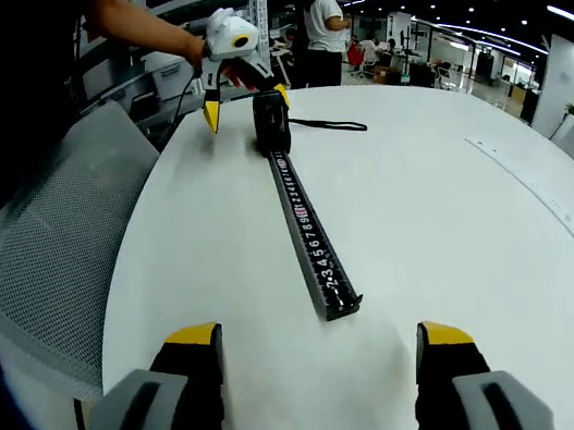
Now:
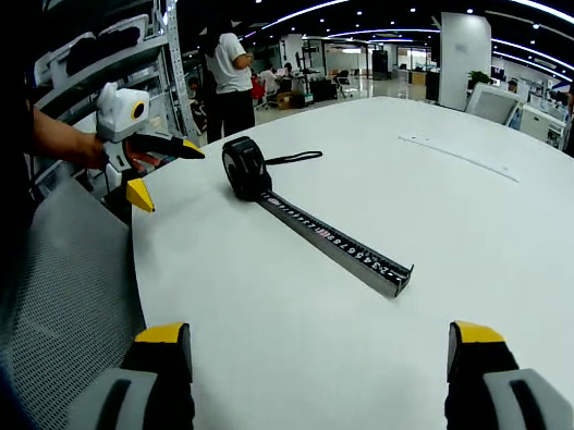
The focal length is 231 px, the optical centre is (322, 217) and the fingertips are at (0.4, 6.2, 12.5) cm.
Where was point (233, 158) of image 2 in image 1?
[257, 108]
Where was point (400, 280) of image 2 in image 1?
[343, 305]
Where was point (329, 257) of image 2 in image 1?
[292, 242]
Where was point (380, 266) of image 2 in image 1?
[331, 276]
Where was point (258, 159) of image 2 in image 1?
[279, 116]
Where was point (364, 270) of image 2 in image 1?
[310, 274]
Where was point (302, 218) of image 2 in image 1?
[293, 188]
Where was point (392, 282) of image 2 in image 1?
[328, 304]
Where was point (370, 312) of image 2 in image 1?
[299, 329]
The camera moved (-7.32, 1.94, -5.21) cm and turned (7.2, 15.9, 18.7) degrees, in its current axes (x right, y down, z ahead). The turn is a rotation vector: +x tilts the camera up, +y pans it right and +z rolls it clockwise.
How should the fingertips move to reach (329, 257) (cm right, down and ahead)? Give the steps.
In image 1: (292, 242)
Lens distortion: small
Corrected for the turn = (292, 242) rotated by (-7.2, -15.9, -18.7) degrees = (238, 295)
Shift in x = 238 − 329 = -91 px
Pixels from centre = 238 − 322 = -84 px
Depth = (focal length × move right − pixels from centre × move ahead) / shift = (231 × (-7.32) − (-84) × (-5.21)) / (-91) = (-1690.92 − 437.64) / (-91) = -2128.56 / (-91) = 23.4 cm
Right of the camera = (x − centre x) × depth / focal length = (329 − 322) × 23.4 / 231 = 0.7 cm
Down from the camera = (y − centre y) × depth / focal length = (257 − 217) × 23.4 / 231 = 4.1 cm
From the fingertips = (right, down, depth) − fingertips = (0.7, 4.1, 23.4) − (0.4, 6.2, 12.5) = (0.3, -2.1, 10.9) cm
Would the fingertips close on that exact spot? no
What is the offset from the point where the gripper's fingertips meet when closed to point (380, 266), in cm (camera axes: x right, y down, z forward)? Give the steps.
In image 1: (331, 276)
Lens distortion: small
Corrected for the turn = (331, 276) rotated by (-7.2, -15.9, -18.7) degrees = (291, 313)
Shift in x = 291 − 380 = -89 px
Pixels from centre = 291 − 322 = -31 px
Depth = (focal length × move right − pixels from centre × move ahead) / shift = (231 × (-7.32) − (-31) × (-5.21)) / (-89) = (-1690.92 − 161.51) / (-89) = -1852.43 / (-89) = 20.8 cm
Right of the camera ≈ 5.5 cm
Down from the camera ≈ 4.6 cm
From the fingertips = (right, down, depth) − fingertips = (5.5, 4.6, 20.8) − (0.4, 6.2, 12.5) = (5.1, -1.6, 8.3) cm
Would the fingertips close on that exact spot? no
